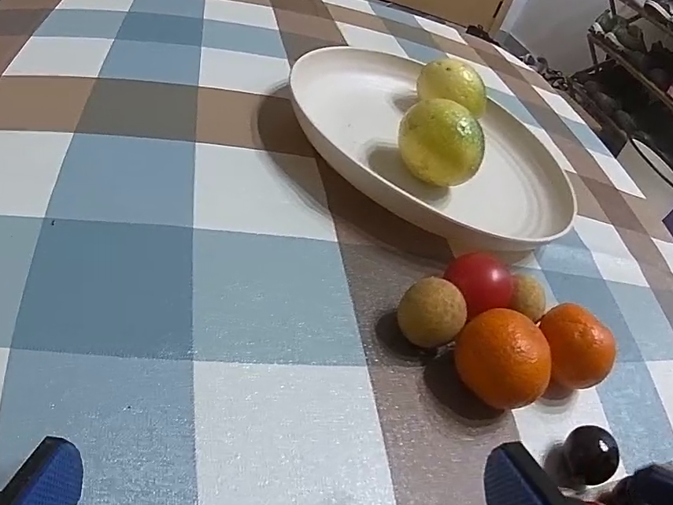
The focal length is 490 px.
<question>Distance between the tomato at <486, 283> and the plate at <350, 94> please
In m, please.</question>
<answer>roughly 0.180 meters</answer>
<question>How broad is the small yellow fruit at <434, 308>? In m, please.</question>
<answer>roughly 0.028 meters</answer>
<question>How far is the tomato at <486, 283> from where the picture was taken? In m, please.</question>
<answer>roughly 0.192 meters</answer>
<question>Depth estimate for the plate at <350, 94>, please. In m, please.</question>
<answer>roughly 0.308 meters</answer>
